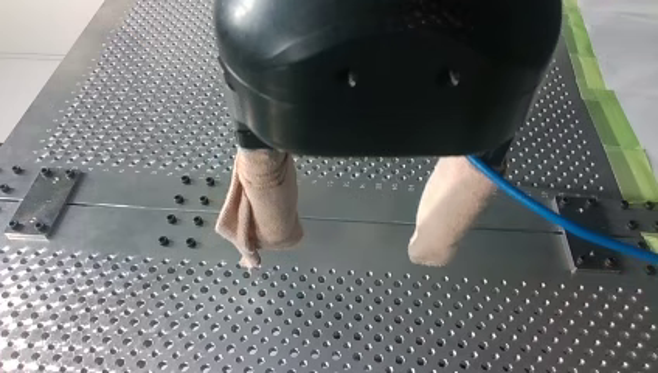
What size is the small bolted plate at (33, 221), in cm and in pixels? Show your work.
True size ≈ 9.6 cm
Edge pixels: (24, 238), (63, 170)
Size in pixels = √((63 - 24)² + (238 - 170)²) = 78 px
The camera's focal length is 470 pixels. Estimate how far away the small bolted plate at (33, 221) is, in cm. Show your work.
Distance = focal length · true size / size in pixels = 470 · 9.6 / 78 = 57.8 cm
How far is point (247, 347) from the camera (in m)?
0.449
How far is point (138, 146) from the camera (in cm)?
61.8
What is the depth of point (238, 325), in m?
0.464
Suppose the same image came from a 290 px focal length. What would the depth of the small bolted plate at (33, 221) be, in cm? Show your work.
Distance = focal length · true size / size in pixels = 290 · 9.6 / 78 = 35.7 cm
